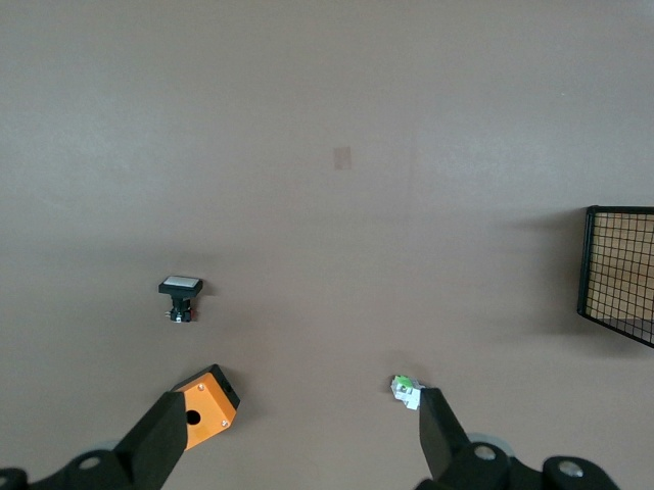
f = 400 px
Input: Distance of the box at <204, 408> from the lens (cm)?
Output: 51.9 cm
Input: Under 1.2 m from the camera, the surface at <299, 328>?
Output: Yes
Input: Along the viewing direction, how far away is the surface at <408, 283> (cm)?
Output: 56.8 cm
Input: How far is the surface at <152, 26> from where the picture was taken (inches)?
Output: 20.4 in
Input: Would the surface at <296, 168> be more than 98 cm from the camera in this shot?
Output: No
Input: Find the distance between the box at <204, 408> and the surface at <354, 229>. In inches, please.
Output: 12.3 in
